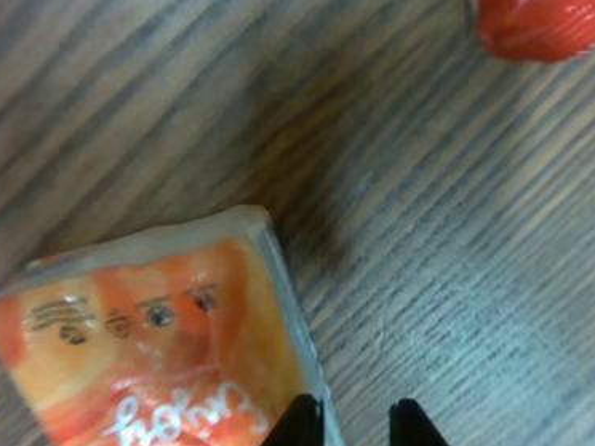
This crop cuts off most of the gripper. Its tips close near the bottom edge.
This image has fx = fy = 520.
The forward offset of the packet near (147, 333) from the gripper's fingertips along the gripper's pointing direction is 2.0 cm.
The planar move that aligns the end effector with the packet near (147, 333) is 4.6 cm to the left and 0.6 cm up.
